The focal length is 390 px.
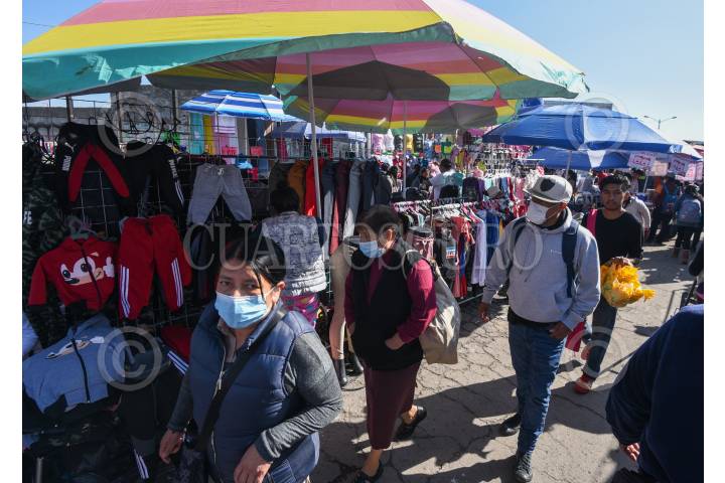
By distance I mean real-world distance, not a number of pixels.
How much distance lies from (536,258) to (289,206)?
2.07 metres

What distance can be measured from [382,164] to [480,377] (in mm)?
7017

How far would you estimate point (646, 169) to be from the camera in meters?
10.8

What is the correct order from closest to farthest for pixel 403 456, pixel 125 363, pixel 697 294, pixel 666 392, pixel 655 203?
pixel 666 392 < pixel 125 363 < pixel 403 456 < pixel 697 294 < pixel 655 203

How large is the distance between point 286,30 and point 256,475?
6.97 ft

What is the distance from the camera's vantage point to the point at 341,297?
3.55m

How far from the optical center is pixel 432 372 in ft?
14.2

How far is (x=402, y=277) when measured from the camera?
8.43 feet

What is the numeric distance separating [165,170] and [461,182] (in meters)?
5.39

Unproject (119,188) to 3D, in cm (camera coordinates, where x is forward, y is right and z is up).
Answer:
(333, -209, 45)

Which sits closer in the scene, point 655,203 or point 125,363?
point 125,363

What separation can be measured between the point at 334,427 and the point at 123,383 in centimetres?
176

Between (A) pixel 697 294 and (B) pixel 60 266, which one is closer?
(B) pixel 60 266

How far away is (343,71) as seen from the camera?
492 cm

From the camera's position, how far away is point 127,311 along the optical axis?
3107 millimetres

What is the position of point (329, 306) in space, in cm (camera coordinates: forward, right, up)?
(455, -38, -76)

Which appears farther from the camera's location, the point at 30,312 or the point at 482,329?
the point at 482,329

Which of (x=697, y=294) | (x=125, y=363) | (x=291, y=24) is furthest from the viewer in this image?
(x=697, y=294)

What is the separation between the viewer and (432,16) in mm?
2070

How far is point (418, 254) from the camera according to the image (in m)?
2.60

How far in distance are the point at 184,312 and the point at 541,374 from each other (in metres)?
3.22

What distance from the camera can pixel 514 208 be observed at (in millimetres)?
6152

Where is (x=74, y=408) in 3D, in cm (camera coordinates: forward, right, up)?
(239, -178, -103)
